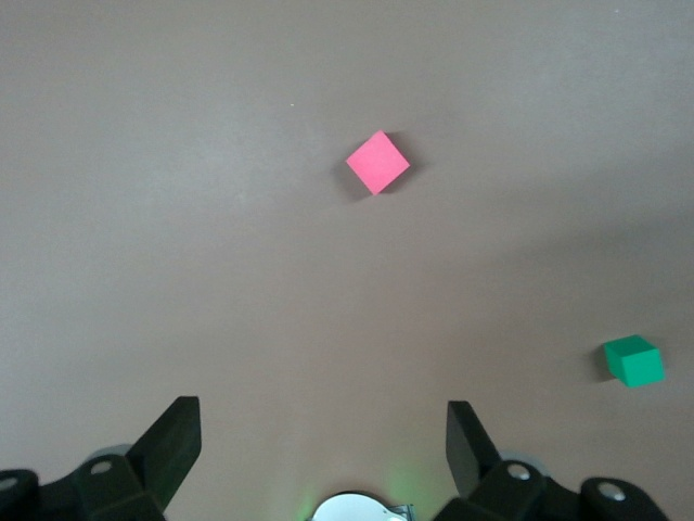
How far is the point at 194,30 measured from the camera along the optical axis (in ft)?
1.888

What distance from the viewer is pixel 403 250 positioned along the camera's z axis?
2.031ft

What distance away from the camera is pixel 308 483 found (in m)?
0.724

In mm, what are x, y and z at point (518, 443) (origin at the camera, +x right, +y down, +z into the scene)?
(271, 287, 672)

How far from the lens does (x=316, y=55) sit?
570 mm

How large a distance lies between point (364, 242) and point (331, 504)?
0.453 metres

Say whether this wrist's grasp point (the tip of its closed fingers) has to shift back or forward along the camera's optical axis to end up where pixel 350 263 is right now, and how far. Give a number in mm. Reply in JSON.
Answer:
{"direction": "forward", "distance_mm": 466}

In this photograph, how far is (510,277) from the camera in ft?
2.016

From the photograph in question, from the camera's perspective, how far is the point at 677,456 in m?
0.655

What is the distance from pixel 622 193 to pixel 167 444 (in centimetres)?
64.3

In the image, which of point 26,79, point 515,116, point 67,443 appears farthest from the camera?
point 67,443

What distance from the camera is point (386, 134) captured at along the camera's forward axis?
585mm

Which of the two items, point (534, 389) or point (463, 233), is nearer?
point (463, 233)

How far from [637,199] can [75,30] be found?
82.0 centimetres

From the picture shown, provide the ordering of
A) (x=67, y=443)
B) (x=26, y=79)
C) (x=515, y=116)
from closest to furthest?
(x=515, y=116)
(x=26, y=79)
(x=67, y=443)

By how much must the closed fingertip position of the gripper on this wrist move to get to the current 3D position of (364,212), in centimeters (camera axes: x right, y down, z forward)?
(3.1, -13.9, 44.7)

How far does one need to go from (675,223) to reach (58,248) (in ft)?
3.025

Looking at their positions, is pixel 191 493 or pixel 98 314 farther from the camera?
pixel 191 493

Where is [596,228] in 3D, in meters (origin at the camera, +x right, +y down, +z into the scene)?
(0.348, -0.052, 0.589)

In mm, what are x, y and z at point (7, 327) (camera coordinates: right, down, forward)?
(-579, 105, 703)

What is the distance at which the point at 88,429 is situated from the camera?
28.98 inches

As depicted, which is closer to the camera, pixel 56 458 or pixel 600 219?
pixel 600 219

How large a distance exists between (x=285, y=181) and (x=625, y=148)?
1.540 feet

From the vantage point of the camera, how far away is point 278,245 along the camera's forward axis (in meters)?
0.633

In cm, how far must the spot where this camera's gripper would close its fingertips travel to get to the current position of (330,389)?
53.4

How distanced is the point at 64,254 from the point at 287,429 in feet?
1.505

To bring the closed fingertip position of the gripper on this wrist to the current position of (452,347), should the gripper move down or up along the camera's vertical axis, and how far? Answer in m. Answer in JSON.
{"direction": "down", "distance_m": 0.065}
